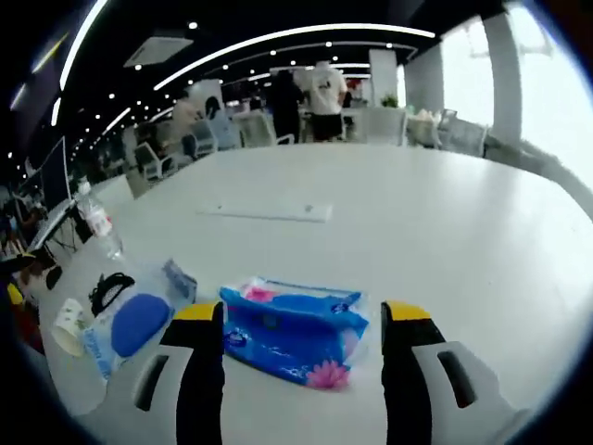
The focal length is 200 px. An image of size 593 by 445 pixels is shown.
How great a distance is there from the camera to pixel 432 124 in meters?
2.15

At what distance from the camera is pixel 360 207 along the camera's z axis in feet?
1.13

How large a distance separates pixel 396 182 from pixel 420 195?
7.6 cm

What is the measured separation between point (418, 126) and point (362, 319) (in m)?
3.01

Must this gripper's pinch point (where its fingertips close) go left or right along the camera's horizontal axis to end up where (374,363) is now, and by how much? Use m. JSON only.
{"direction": "right", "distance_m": 0.053}

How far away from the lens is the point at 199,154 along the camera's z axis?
2.52 meters

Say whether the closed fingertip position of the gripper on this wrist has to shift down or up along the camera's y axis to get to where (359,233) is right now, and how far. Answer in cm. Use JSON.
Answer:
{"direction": "up", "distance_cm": 3.3}

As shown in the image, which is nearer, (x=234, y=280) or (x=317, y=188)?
(x=234, y=280)

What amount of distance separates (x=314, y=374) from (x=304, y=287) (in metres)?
0.10

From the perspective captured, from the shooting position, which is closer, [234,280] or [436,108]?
[234,280]

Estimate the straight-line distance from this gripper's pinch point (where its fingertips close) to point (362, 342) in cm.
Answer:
7.7

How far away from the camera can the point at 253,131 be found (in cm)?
216.5

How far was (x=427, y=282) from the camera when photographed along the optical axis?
0.618 feet

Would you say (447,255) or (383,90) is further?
(383,90)

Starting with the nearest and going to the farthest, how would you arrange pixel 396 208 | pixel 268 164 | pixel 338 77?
pixel 396 208 < pixel 268 164 < pixel 338 77

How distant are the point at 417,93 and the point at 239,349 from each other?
567.1 centimetres

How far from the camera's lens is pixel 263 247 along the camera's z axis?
27.9cm

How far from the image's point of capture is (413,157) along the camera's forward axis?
1.956ft

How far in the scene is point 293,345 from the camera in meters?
0.14

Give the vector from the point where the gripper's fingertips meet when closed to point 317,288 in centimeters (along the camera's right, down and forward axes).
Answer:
(0.8, 2.3, 8.2)

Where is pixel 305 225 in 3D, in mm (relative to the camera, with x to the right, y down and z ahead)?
(8, 12, 317)

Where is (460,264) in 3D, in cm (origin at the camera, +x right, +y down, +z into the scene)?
(21.6, 6.3, 19.5)

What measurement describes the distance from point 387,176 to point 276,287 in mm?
392

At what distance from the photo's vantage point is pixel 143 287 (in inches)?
7.88

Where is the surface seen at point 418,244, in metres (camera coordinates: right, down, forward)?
(0.169, 0.037, 0.245)

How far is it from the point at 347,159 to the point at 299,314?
0.54 metres

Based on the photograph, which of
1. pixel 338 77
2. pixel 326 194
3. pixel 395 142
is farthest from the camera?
pixel 338 77
